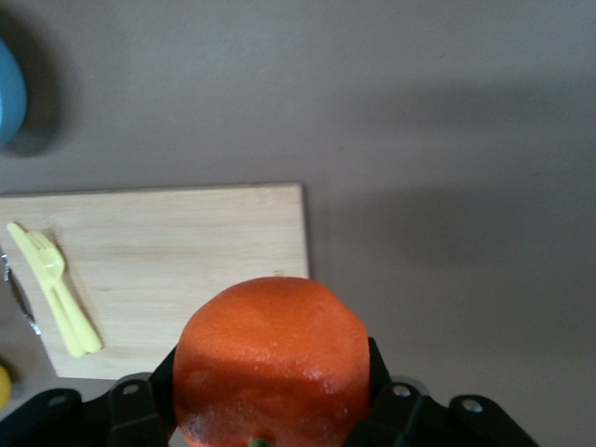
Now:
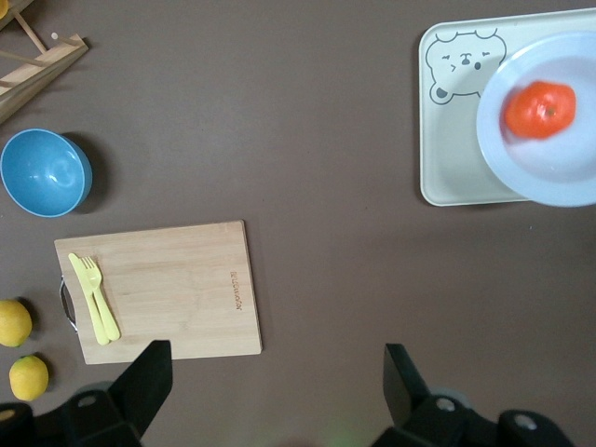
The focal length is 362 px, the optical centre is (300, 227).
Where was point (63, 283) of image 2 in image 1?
[9, 267]
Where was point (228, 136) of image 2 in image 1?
[282, 16]
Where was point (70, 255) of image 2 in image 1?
[10, 226]
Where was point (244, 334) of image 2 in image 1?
hidden
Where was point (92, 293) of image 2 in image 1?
[52, 287]
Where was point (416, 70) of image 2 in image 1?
out of view
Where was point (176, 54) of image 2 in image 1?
out of view
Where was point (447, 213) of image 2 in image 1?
out of view
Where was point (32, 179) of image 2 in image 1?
out of view
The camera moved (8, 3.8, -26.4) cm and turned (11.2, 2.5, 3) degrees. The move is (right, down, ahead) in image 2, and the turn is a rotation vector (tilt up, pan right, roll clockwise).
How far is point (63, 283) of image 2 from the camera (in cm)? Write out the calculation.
In image 1: (9, 267)
Lens distortion: small
Without the rotation = (9, 267) rotated by (-11.2, -2.5, -3) degrees = (-28, 362)
Disparity in x = -28 − 63 = -91 px
Pixels from centre = -28 − 300 = -328 px
Depth = (focal length × move right − pixels from centre × move ahead) ÷ disparity = (362 × 8 − (-328) × (-26.4)) ÷ (-91) = (2896 − 8659.2) ÷ (-91) = -5763.2 ÷ (-91) = 63.3 cm
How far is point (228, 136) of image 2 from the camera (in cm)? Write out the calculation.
In image 1: (282, 16)
Lens distortion: small
Without the rotation = (282, 16) rotated by (-11.2, -2.5, -3) degrees = (260, 103)
Disparity in y = 103 − 136 = -33 px
Pixels from centre = 103 − 227 = -124 px
Depth = (focal length × move down − pixels from centre × move ahead) ÷ disparity = (362 × 3.8 − (-124) × (-26.4)) ÷ (-33) = (1375.6 − 3273.6) ÷ (-33) = -1898 ÷ (-33) = 57.5 cm
